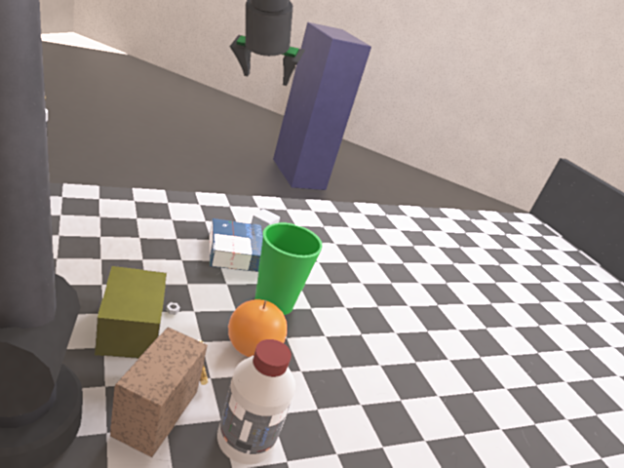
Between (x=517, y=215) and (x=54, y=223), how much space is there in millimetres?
940

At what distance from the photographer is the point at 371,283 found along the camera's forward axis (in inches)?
29.46

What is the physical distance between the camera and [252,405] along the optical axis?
0.404m

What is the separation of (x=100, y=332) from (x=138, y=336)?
3.6 centimetres

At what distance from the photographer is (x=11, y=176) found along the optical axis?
0.271 metres

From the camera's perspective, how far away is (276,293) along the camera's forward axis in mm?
604

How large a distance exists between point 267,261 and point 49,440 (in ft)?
0.949

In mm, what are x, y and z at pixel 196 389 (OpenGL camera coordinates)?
(-113, -152, -483)

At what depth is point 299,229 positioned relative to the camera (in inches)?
24.80

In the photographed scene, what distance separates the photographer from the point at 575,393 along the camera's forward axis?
0.660 m

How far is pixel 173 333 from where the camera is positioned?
45.6cm

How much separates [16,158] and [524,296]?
77.7 centimetres

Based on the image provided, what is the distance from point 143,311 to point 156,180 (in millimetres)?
2334

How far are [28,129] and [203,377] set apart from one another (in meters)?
0.306

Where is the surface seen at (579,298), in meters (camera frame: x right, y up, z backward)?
(0.455, -0.111, -0.885)

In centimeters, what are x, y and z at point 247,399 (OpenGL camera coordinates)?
(-5.3, -13.4, -40.4)

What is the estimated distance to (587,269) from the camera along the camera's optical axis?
99.7 cm

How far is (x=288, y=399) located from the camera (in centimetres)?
41.5
